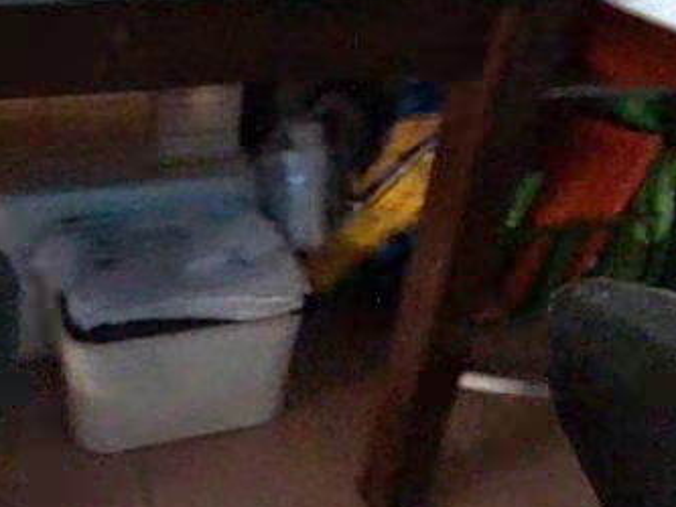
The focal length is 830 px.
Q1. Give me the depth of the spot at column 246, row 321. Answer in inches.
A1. Roughly 40.8 in.

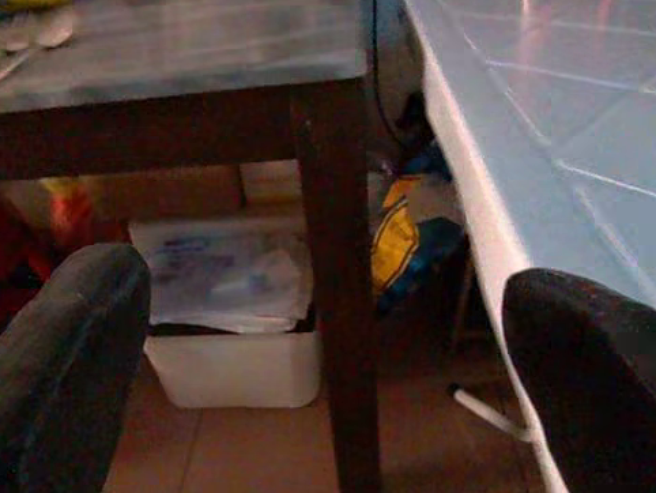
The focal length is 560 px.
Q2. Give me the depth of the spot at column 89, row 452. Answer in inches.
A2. Roughly 2.8 in.

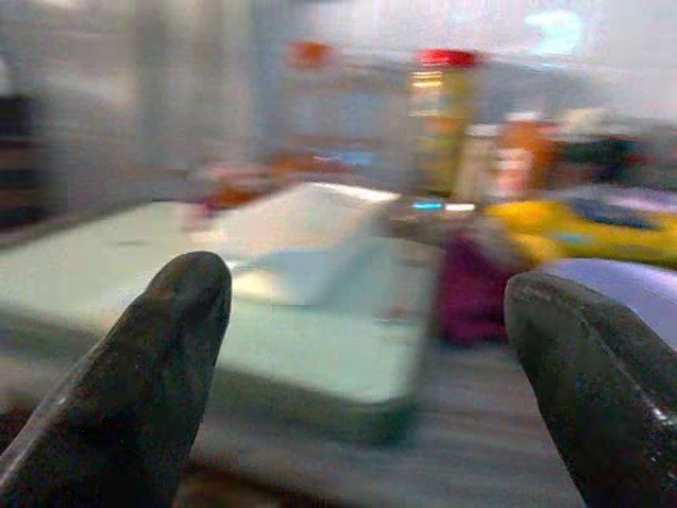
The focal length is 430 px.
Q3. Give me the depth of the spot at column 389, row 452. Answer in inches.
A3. Roughly 8.8 in.

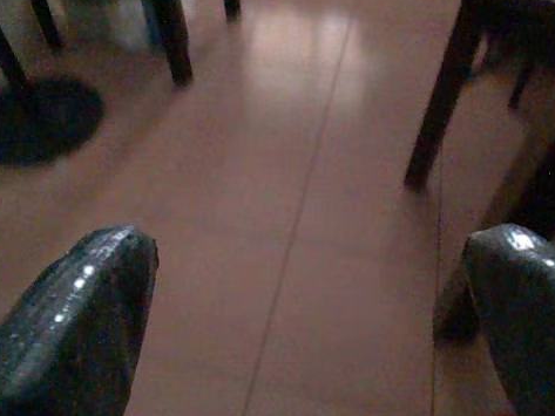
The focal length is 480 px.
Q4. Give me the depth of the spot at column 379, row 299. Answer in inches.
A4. Roughly 33.4 in.

